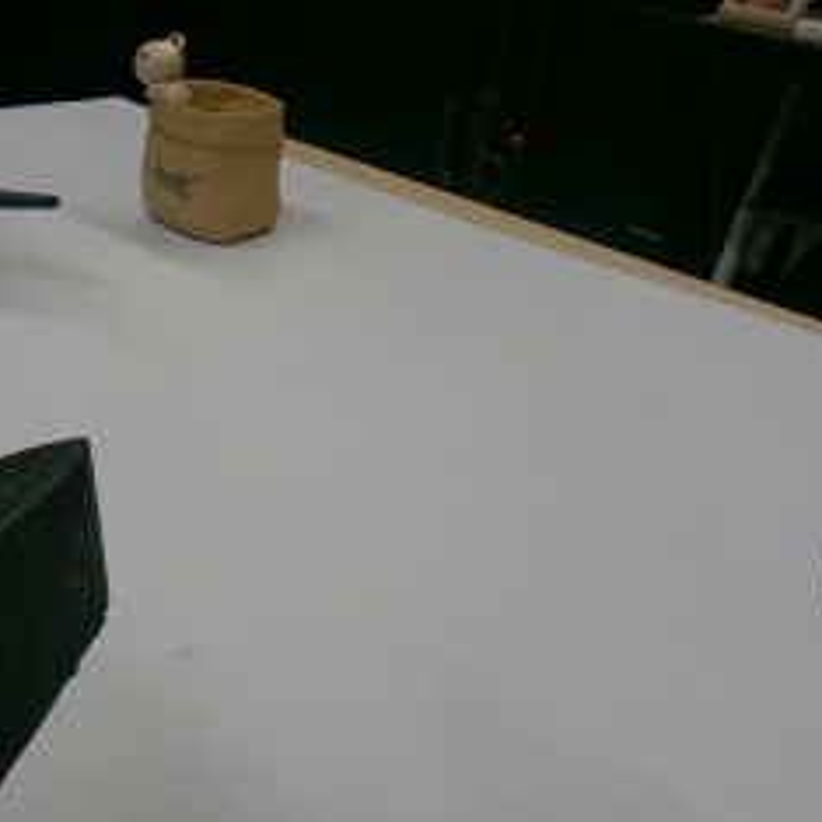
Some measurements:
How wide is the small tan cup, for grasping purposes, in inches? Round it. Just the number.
3
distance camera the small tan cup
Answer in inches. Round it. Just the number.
16
